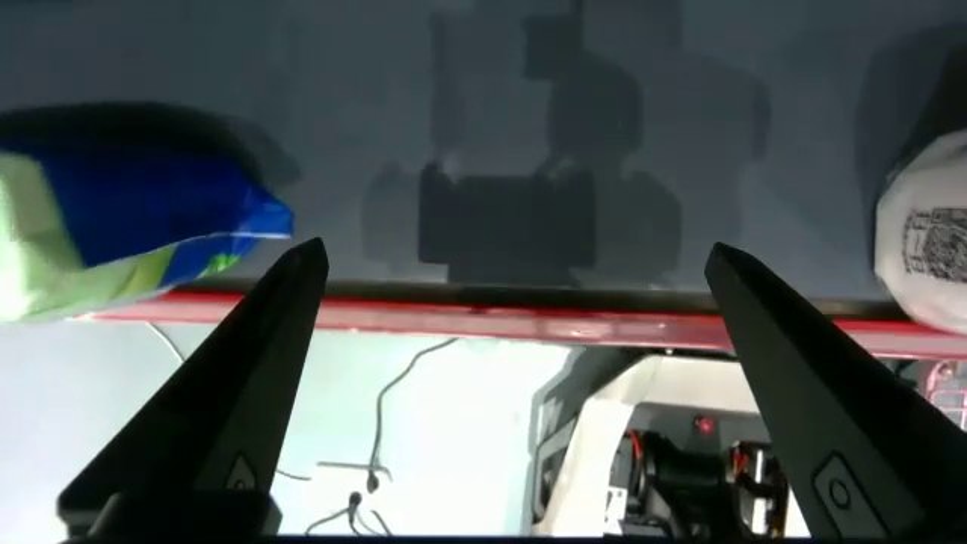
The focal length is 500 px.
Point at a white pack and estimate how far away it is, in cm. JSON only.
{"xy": [925, 227], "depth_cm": 17.2}
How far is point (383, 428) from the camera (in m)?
1.207
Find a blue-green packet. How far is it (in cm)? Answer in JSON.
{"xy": [121, 204], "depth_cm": 15.0}
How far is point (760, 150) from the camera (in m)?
0.201
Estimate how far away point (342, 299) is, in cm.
22.5
